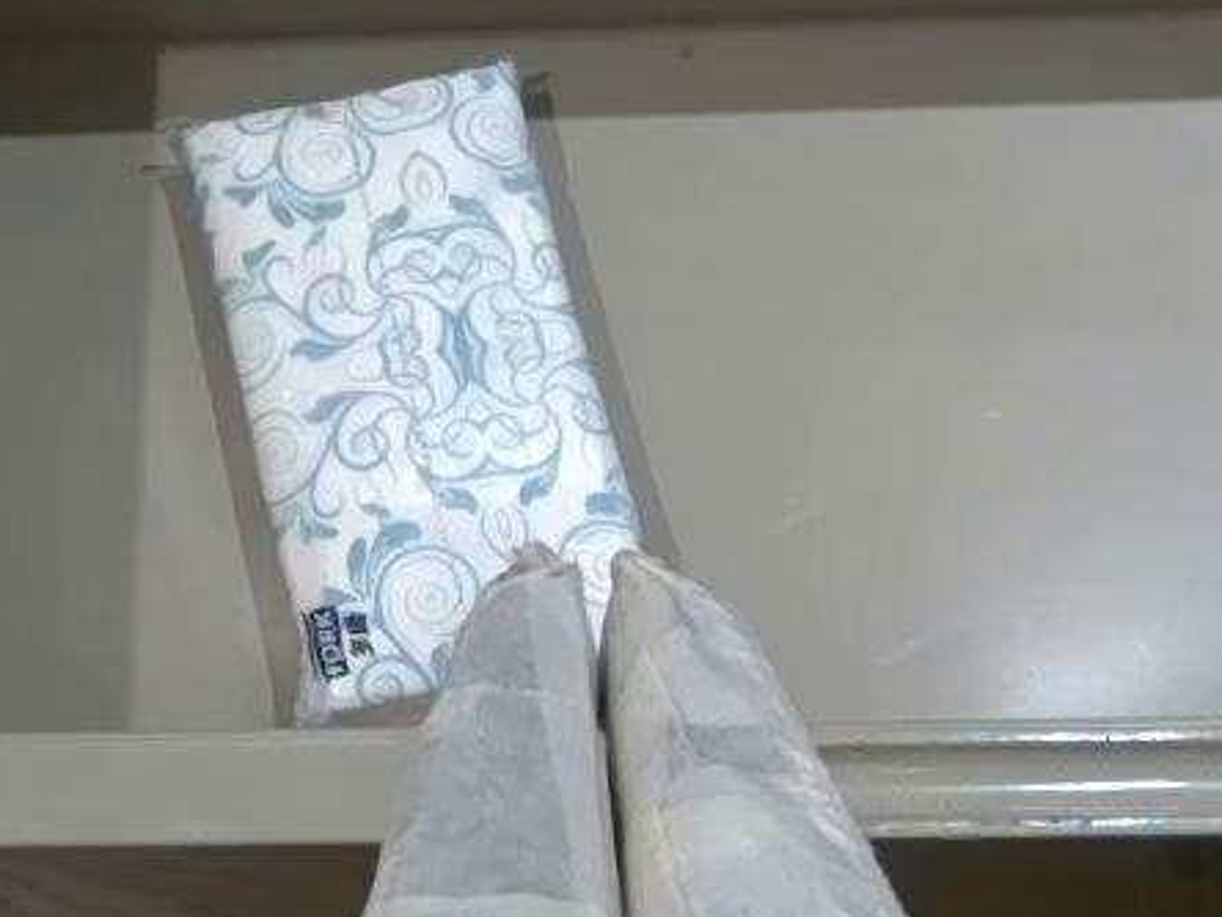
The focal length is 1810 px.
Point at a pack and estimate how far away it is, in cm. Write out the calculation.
Location: (411, 370)
Endpoints: (242, 426), (591, 348)
Apparent size = sqrt((591 - 242)^2 + (426 - 348)^2) = 358 px
True size ≈ 10.6 cm
Depth = focal length * true size / apparent size = 1810 * 10.6 / 358 = 53.6 cm
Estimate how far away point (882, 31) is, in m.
0.587
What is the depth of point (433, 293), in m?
0.533
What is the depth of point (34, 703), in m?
0.546
